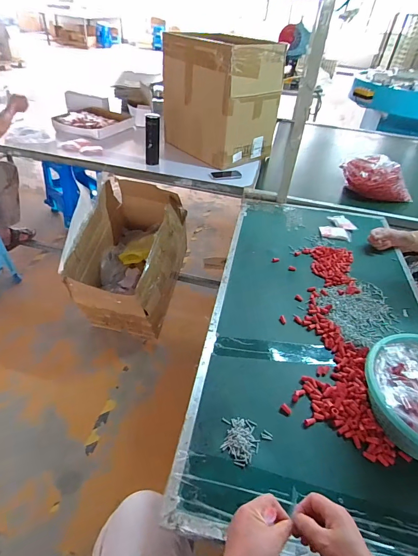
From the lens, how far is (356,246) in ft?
3.96

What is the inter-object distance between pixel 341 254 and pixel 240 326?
19.60 inches

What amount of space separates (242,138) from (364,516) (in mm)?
1514

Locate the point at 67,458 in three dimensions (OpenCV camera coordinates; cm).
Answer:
(-55.1, 70.3, 126.0)

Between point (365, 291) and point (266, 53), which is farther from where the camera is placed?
point (266, 53)

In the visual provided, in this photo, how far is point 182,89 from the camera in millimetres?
1609

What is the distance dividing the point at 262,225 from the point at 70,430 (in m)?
1.14

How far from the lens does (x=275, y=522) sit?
1.457 feet

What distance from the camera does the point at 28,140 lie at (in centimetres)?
169.8

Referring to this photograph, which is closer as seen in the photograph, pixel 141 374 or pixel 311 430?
pixel 311 430

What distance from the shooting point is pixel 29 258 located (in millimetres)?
2183

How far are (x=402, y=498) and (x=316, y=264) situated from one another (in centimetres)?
66.1

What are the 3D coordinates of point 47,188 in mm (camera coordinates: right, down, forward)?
(-1227, -681, 2468)

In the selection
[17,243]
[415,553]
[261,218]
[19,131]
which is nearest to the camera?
[415,553]

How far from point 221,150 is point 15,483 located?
1625mm

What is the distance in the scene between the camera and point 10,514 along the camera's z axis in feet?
3.67

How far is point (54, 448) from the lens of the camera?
127.4cm

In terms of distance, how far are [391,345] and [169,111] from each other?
1.59m

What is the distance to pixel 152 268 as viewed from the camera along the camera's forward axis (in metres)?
1.40

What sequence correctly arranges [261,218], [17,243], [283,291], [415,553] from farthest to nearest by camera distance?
[17,243]
[261,218]
[283,291]
[415,553]

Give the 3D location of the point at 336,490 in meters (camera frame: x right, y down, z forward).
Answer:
(0.225, 0.374, 0.569)

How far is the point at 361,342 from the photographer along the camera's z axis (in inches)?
31.89

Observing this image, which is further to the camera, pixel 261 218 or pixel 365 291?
pixel 261 218
